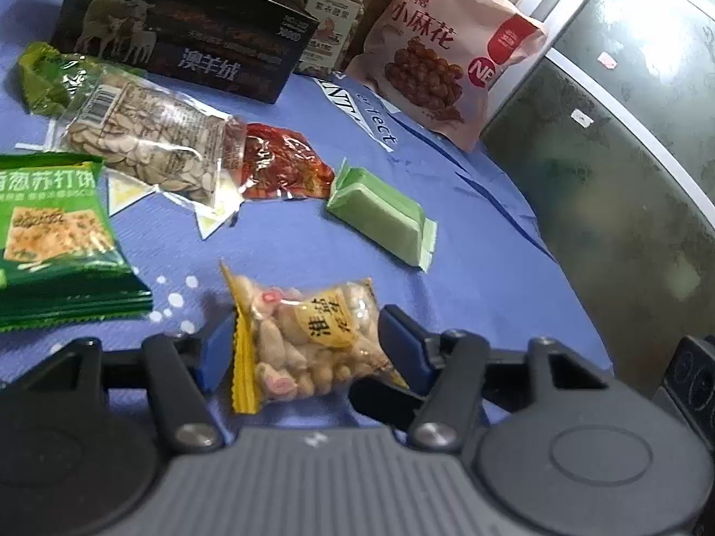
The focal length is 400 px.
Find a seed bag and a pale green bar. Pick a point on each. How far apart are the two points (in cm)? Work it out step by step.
Seed bag: at (143, 130), depth ~ 19.9 cm
Pale green bar: at (379, 217), depth ~ 26.0 cm
Gap across the image ~ 14.1 cm
Depth gap = 26.0 - 19.9 = 6.1 cm
Straight-line distance = sqrt(gap across the image**2 + depth gap**2) = sqrt(14.1**2 + 6.1**2) = 15.4 cm
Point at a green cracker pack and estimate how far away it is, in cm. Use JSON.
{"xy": [40, 238], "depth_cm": 11.4}
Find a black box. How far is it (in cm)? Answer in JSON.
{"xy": [181, 27], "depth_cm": 25.9}
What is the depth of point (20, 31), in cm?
21.2
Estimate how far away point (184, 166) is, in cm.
20.4
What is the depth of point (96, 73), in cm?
20.5
